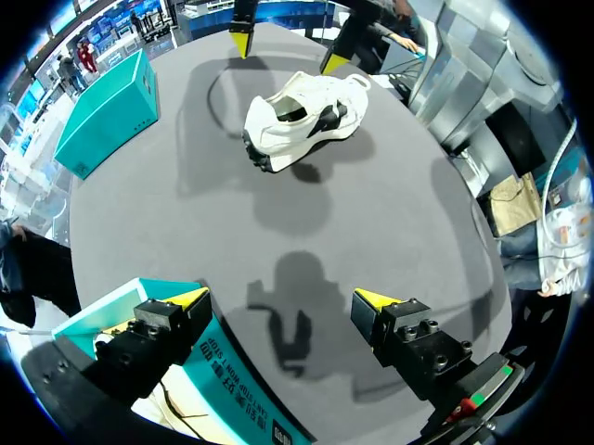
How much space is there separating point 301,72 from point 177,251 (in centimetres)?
34.7

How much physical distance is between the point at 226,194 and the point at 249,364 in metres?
0.27

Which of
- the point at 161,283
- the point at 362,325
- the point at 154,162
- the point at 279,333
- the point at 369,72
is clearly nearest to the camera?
the point at 362,325

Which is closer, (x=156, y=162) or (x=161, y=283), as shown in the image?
(x=161, y=283)

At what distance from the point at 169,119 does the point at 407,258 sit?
0.59 meters

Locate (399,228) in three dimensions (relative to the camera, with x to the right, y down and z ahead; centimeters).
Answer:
(18.8, 1.1, 30.5)

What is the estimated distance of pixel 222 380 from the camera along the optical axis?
0.485ft

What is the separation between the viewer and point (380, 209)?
313 mm

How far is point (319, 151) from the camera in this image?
0.34 metres

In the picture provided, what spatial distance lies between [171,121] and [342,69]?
500mm

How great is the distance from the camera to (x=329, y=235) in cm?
29.7

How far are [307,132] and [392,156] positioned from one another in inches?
7.66

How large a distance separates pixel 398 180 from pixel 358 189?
0.10 metres

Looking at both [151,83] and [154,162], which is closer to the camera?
[154,162]

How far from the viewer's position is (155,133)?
1.140 ft

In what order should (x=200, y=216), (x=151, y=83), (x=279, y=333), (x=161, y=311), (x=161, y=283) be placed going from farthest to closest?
(x=151, y=83) > (x=200, y=216) > (x=279, y=333) > (x=161, y=283) > (x=161, y=311)

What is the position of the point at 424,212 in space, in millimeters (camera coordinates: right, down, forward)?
(257, -18, 316)

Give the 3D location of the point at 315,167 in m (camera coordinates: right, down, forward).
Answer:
(0.041, -0.095, 0.331)

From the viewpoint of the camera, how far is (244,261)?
0.913ft

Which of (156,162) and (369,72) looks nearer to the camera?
(156,162)

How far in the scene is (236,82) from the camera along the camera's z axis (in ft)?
1.32

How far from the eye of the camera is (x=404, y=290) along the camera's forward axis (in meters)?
0.27

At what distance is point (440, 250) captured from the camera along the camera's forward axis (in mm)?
295
